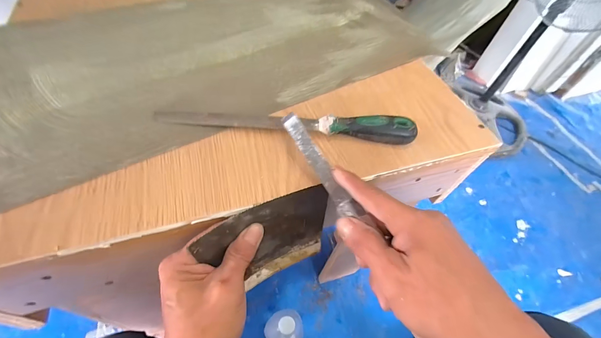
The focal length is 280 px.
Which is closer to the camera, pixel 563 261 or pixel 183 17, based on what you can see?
pixel 183 17

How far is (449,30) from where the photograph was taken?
1.29 m

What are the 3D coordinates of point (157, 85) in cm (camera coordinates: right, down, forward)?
(-18.0, -10.6, 35.7)

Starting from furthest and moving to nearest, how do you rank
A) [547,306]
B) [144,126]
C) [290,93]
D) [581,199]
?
[581,199]
[547,306]
[290,93]
[144,126]

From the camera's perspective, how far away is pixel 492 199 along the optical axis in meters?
1.08

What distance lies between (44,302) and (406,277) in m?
0.39

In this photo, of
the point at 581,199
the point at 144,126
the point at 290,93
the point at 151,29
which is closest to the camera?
the point at 144,126

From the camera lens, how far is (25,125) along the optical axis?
30.5 cm

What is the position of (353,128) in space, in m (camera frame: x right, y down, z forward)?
(0.061, -0.047, 0.327)

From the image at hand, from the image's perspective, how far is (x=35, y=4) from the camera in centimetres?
45.4

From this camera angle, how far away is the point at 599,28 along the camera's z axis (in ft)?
4.03

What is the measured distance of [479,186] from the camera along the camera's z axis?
111.0 cm

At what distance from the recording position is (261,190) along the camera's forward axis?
0.943 feet

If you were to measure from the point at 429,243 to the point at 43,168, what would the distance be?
1.158 feet

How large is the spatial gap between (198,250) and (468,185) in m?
1.14

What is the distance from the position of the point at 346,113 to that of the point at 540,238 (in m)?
1.06

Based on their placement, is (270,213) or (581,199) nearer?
(270,213)

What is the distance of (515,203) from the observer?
3.528 ft

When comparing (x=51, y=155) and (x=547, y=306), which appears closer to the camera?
(x=51, y=155)

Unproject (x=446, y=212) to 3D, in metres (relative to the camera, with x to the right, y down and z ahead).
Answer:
(0.538, 0.159, 1.042)

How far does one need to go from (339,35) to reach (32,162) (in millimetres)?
439

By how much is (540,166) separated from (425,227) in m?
1.41

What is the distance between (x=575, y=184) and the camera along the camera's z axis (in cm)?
118.6
